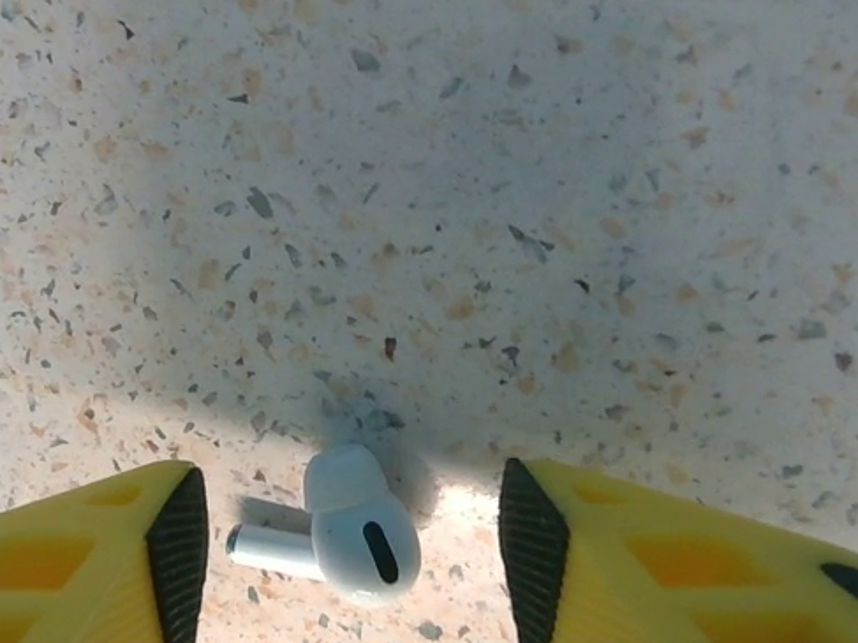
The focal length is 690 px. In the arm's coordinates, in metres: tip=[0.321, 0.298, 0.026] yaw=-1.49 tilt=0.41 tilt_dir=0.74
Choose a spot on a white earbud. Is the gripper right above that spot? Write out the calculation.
White earbud: at (362, 548)
Spot straight below the gripper: (362, 477)
Gap right in the image ≈ 0.001 m
Gap up in the image ≈ -0.009 m
Image right, in the arm's axes = (cos(yaw), sin(yaw)) = (cos(-1.49), sin(-1.49)) = (0.081, -0.997)
Image up, in the arm's axes = (-sin(yaw), cos(yaw)) = (0.997, 0.081)
Move = gap right × image right + gap up × image up = 0.001 × (0.081, -0.997) + (-0.009) × (0.997, 0.081) = (-0.009, -0.002) m
Target = tip + move = (0.321, 0.298) + (-0.009, -0.002) = (0.312, 0.296) m
Length of the move = √((-0.009)² + (-0.002)²) = 0.009 m
Lined up (within 0.02 m)? 0.009 < 0.02, so yes
